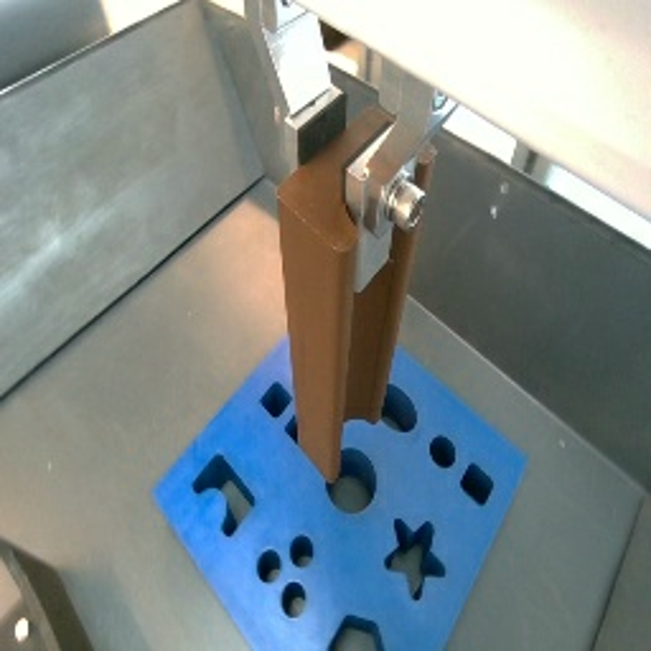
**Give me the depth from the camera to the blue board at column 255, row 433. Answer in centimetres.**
35.9 cm

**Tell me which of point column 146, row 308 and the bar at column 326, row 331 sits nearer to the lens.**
the bar at column 326, row 331

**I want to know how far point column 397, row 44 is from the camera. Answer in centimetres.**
8.5 cm

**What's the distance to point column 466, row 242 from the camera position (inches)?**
16.5 in

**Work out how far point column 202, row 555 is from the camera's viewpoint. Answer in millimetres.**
311 mm

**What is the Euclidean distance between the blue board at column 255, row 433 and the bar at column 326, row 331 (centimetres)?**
22.9 cm

